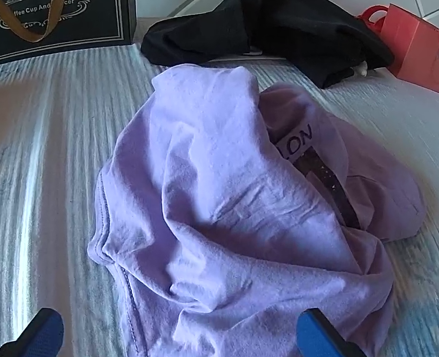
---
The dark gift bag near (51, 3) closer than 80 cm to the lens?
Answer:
yes
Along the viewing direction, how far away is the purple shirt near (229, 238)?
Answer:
16.6 cm
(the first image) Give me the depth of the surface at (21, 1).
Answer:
31.9 cm
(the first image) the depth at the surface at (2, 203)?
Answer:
21.3 cm
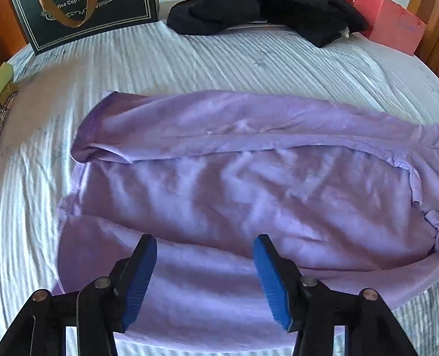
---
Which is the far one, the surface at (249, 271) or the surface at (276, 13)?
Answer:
the surface at (276, 13)
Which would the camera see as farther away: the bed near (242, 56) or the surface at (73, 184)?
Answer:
the bed near (242, 56)
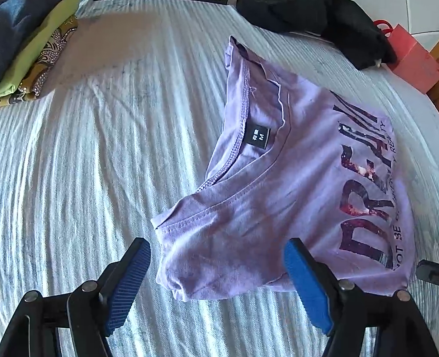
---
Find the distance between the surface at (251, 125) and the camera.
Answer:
17.9 cm
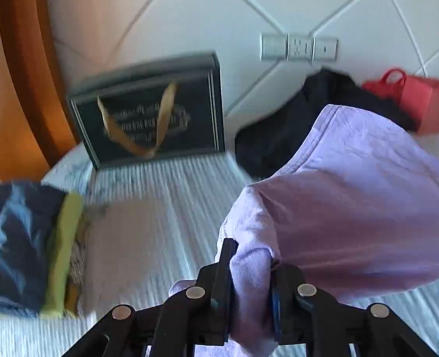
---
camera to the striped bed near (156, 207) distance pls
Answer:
39.3 cm
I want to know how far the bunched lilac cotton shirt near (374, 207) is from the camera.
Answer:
15.2 cm
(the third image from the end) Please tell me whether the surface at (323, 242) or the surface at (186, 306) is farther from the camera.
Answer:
the surface at (323, 242)
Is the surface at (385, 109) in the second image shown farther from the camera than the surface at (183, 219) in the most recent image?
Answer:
no
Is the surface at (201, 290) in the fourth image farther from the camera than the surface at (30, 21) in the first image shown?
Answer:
no
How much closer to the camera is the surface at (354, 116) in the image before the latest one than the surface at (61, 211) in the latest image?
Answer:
9.3 cm
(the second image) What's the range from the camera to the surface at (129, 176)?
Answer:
17.4 cm
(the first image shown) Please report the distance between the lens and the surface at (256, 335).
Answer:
13.2 cm
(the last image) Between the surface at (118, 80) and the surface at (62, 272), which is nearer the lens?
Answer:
the surface at (62, 272)
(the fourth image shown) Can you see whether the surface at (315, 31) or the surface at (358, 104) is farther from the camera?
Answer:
the surface at (315, 31)
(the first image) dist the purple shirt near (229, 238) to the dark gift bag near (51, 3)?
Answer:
41.4 cm
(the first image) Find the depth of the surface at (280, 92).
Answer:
17.9 cm
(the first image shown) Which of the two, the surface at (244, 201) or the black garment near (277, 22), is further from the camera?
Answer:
the black garment near (277, 22)
